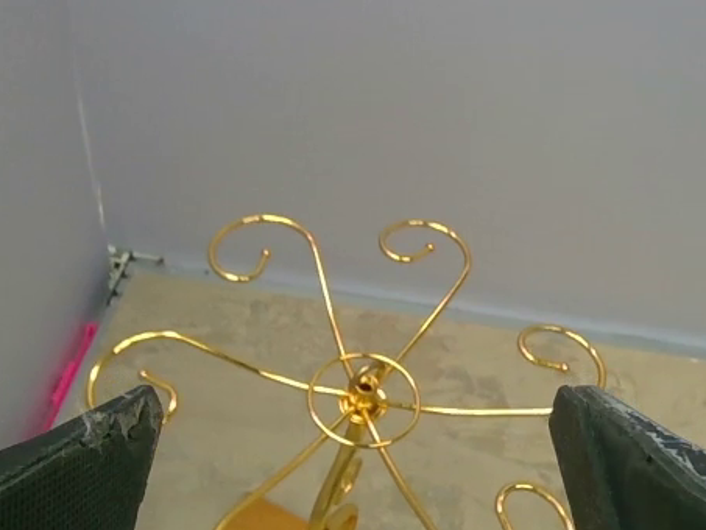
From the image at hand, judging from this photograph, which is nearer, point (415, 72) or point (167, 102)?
point (415, 72)

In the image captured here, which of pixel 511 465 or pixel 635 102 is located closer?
pixel 635 102

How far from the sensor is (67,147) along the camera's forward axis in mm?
680

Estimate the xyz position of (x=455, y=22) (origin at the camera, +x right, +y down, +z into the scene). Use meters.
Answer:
(0.091, -0.212, 0.588)

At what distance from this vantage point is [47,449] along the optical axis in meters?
0.11

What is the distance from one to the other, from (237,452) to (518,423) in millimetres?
297

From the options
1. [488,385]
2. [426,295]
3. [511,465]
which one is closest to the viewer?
[511,465]

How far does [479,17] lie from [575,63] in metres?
0.10

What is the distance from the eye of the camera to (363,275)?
0.82 metres

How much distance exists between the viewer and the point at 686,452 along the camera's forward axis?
102 millimetres

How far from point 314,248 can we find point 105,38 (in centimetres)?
28.9

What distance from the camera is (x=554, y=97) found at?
0.62 meters

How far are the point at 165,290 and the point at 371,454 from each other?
310mm

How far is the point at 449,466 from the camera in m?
0.67

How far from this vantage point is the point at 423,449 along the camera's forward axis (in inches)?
26.70

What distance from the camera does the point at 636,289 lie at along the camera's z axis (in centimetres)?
78.4

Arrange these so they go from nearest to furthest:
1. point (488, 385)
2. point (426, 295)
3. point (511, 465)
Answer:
1. point (511, 465)
2. point (488, 385)
3. point (426, 295)

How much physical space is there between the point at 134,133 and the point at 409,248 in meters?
0.32

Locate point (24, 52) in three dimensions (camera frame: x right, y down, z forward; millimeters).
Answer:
(-266, -173, 571)

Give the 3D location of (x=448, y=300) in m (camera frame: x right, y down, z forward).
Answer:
(0.108, 0.040, 0.745)

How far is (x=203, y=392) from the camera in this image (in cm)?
70.1

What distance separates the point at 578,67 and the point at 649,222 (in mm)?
211
